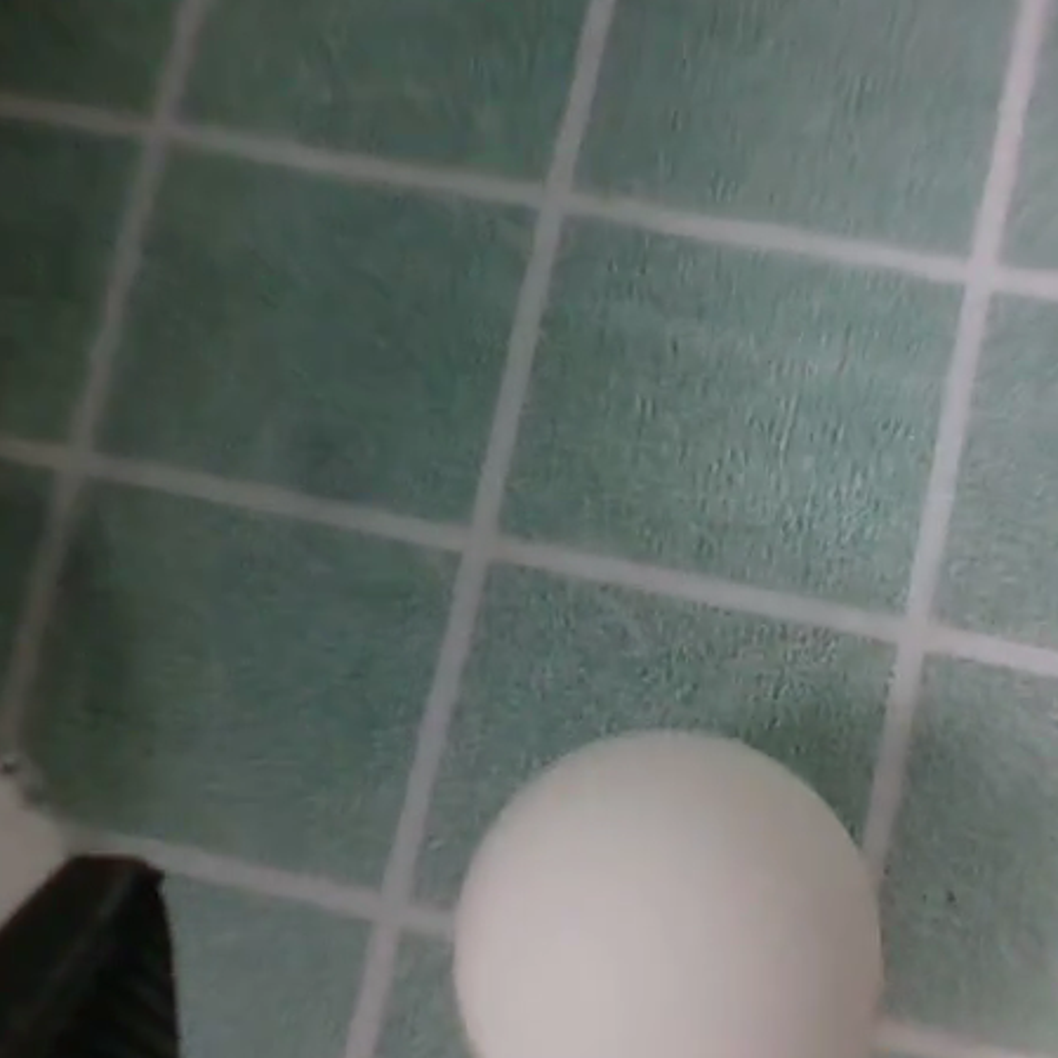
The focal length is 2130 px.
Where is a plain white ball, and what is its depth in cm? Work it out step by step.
Pixel: (665, 920)
Edge pixels: (455, 959), (880, 959)
Size in pixels = 880 - 455 = 425 px
Physical size ≈ 3.7 cm
Distance = focal length × physical size / size in pixels = 2130 × 3.7 / 425 = 18.5 cm
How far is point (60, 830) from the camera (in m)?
0.228
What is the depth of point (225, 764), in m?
0.227
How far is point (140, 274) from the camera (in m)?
0.241
